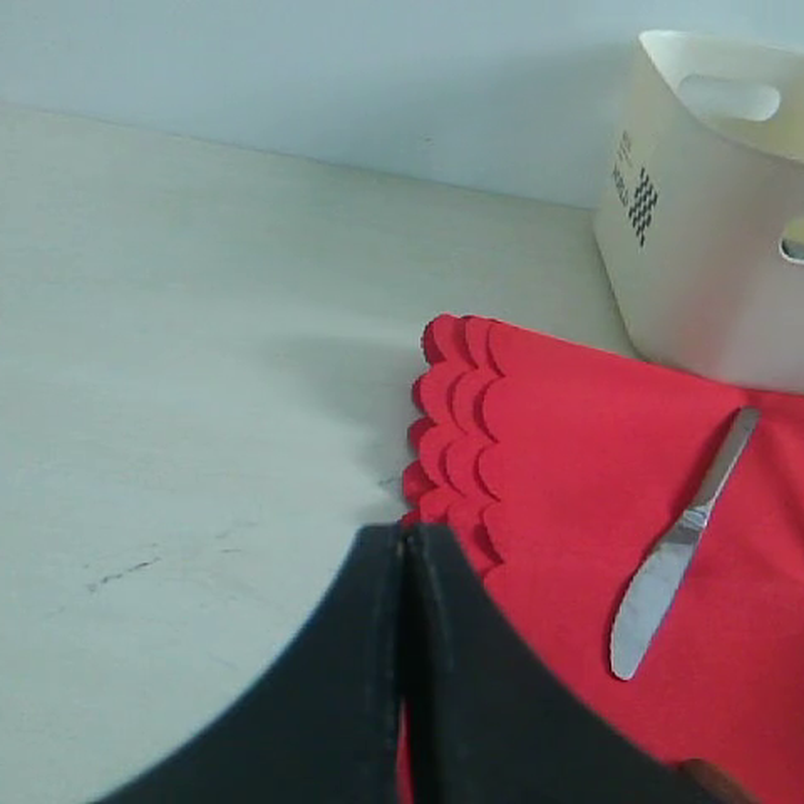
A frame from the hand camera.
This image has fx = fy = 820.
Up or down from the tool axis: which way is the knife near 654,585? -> down
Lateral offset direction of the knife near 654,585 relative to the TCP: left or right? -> right
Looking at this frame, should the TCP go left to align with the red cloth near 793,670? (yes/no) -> no
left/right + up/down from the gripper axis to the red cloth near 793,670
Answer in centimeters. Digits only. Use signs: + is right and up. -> 15.2, -15.7
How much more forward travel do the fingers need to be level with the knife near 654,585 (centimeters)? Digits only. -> 19.7
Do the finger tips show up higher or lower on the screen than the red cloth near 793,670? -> higher
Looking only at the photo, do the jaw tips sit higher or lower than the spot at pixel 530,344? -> lower
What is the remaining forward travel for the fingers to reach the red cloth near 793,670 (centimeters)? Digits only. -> 16.5
